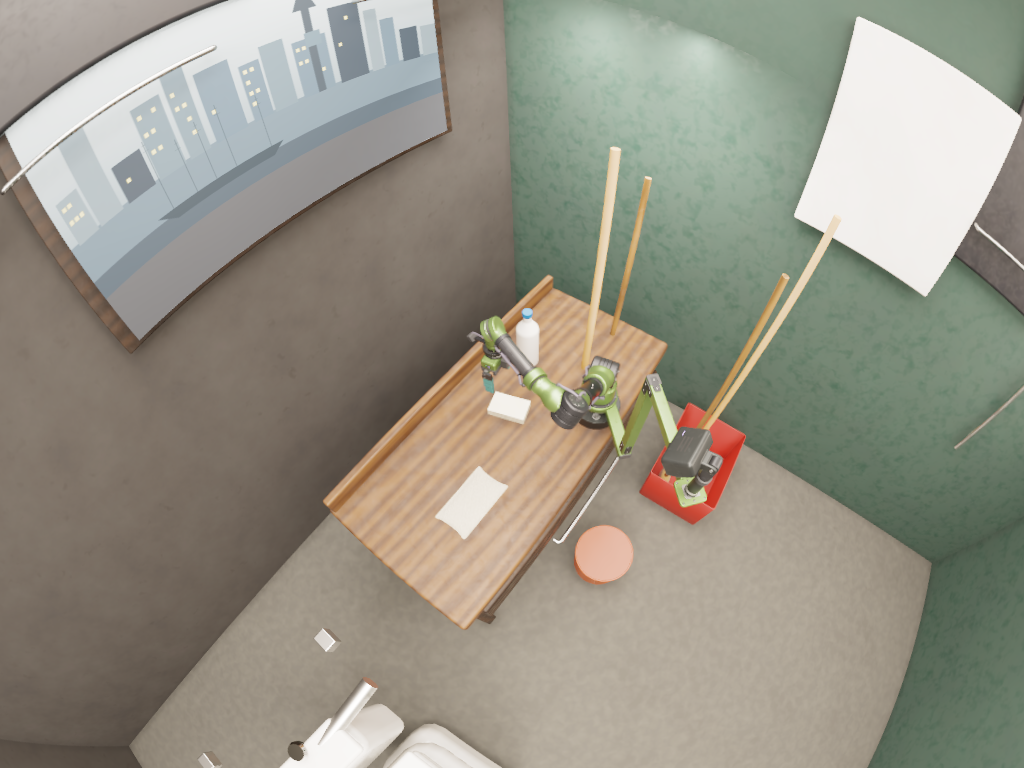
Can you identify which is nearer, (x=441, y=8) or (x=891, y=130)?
(x=891, y=130)

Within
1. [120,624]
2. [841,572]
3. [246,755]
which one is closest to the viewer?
[120,624]

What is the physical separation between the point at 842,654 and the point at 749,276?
2054mm

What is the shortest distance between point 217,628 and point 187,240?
1965 millimetres

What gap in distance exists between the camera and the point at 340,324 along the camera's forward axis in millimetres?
1525

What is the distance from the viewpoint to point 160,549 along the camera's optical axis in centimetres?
112.7

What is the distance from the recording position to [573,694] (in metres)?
1.495

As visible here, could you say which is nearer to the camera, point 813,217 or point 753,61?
point 753,61

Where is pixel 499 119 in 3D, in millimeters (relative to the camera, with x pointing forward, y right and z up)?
(1624, -57, 1196)

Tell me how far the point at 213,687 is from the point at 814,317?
343.8 cm

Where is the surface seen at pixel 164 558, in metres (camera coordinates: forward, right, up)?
(1.154, -1.391, -0.698)

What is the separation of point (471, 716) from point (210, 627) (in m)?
1.403

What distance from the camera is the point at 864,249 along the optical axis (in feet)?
3.343

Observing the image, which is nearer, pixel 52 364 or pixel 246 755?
pixel 52 364

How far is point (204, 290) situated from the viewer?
0.970 m

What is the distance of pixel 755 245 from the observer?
1.385 m

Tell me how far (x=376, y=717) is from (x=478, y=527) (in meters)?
0.790

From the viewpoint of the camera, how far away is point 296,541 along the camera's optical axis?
6.173 feet

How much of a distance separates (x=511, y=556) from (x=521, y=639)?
0.829 meters

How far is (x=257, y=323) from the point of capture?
1.193 metres

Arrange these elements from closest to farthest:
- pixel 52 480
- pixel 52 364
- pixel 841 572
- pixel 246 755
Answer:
pixel 52 364 → pixel 52 480 → pixel 246 755 → pixel 841 572

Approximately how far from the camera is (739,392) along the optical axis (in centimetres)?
195.6

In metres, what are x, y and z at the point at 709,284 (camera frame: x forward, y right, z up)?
(1.661, 0.870, 0.438)
